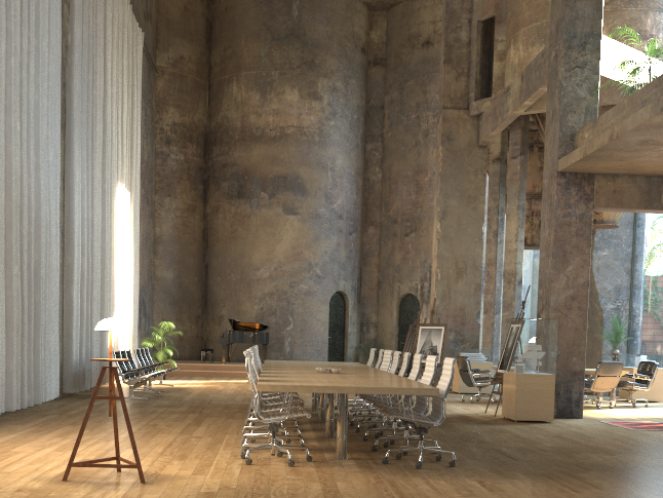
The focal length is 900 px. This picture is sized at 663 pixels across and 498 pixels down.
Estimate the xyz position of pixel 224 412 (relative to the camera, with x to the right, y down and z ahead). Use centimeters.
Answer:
(-163, 246, 1350)

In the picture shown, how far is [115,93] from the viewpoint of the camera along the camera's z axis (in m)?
20.1

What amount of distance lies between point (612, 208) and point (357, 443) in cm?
672

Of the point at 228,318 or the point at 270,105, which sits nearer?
the point at 228,318

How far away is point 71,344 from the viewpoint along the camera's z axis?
15.6 meters

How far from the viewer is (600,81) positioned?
17.7m

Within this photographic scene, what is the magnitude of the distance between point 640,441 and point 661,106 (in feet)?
13.1

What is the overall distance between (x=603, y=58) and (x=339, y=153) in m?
13.3

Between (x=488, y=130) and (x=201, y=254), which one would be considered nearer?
(x=488, y=130)

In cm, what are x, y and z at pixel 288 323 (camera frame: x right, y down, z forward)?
(-129, 226, 2733)

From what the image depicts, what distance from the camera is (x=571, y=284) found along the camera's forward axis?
47.0 ft

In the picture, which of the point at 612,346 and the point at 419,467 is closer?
the point at 419,467

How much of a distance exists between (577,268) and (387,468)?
24.1 feet

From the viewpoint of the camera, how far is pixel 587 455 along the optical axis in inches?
371

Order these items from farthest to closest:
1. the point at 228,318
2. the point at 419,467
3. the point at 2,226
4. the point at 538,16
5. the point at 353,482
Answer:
the point at 228,318
the point at 538,16
the point at 2,226
the point at 419,467
the point at 353,482

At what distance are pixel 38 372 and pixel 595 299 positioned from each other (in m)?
13.2

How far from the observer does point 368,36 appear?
30262 mm

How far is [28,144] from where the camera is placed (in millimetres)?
13062

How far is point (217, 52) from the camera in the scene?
29.2 metres

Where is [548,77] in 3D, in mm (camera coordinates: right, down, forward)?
(3510, -2715, 15274)

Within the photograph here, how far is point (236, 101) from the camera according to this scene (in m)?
28.4

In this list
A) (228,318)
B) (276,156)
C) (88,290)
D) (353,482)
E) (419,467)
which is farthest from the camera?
(276,156)

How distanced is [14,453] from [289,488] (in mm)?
3092
